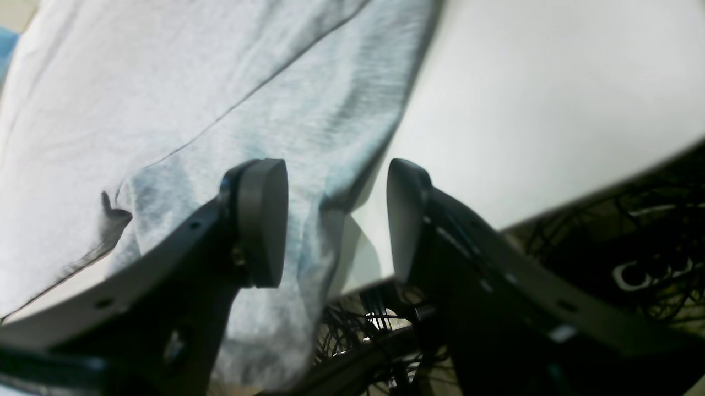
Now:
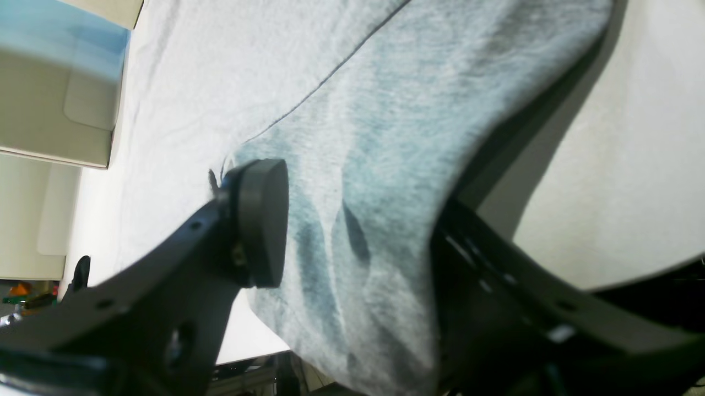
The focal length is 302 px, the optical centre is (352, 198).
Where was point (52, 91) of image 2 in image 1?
out of view
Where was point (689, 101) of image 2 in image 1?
[452, 162]
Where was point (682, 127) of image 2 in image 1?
[448, 178]
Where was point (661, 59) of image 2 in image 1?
[439, 134]
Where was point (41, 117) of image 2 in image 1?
out of view
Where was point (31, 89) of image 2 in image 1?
out of view
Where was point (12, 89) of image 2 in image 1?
out of view
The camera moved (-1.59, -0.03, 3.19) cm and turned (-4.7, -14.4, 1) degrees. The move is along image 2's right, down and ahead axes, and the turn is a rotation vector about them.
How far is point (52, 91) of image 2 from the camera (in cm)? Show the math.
In image 1: out of view, so can't triangulate
Estimated depth ~ 50.6 cm
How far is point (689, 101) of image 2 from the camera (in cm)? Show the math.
In image 1: (452, 162)
Lens distortion: too large to triangulate
Estimated depth ~ 7.3 cm
